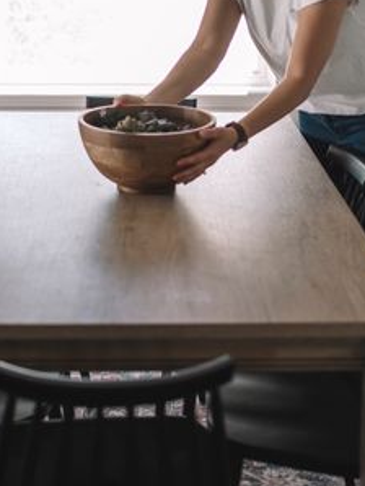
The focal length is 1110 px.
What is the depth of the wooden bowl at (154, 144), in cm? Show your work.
Edges: (78, 121), (213, 125)
Actual span ≈ 26.8 cm
Span in pixels = √((213 - 78)² + (125 - 121)²) = 135 px
Depth = focal length × actual span / span in pixels = 1110 × 26.8 / 135 = 220.4 cm
